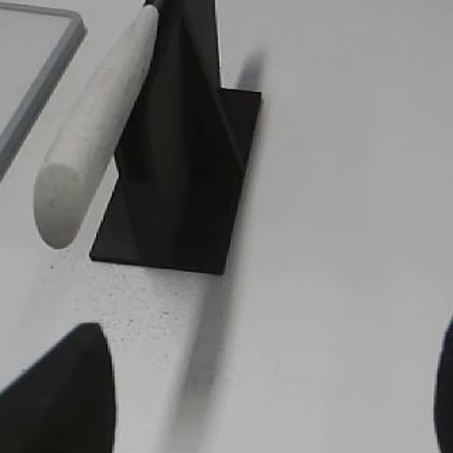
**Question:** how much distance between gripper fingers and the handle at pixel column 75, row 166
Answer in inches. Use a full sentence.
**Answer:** The Euclidean distance from the gripper fingertips to the handle at pixel column 75, row 166 is 6.1 inches.

